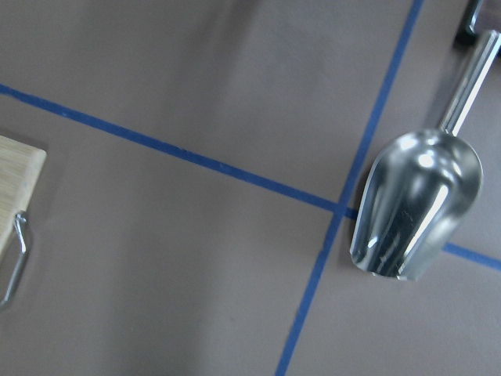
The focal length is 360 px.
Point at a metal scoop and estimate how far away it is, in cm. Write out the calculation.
Position in the image: (415, 204)
Endpoints: (405, 134), (481, 186)
Size in pixels = √((481 − 405)² + (186 − 134)²) = 92 px
Physical size ≈ 8.2 cm
Depth = focal length × physical size ÷ size in pixels = 360 × 8.2 ÷ 92 = 32.1 cm
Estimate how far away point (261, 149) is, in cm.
35.9
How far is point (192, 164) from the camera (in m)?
0.358
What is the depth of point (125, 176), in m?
0.356
